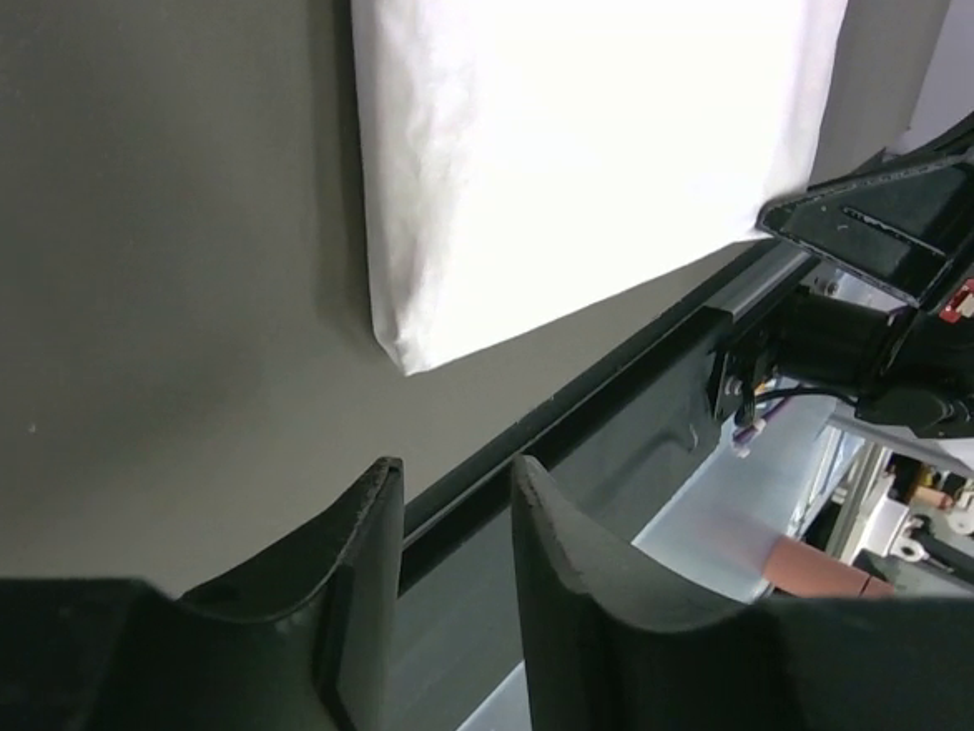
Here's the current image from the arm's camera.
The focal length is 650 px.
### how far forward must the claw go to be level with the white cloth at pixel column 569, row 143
0.106 m in the pointing direction.

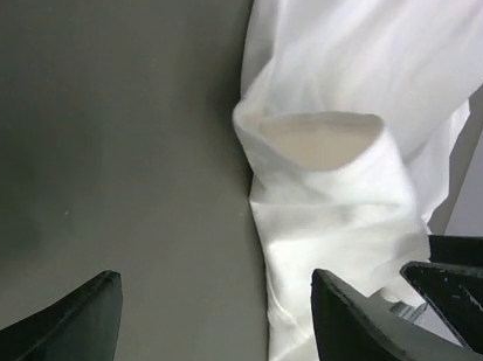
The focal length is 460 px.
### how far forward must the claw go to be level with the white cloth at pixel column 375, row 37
0.151 m in the pointing direction.

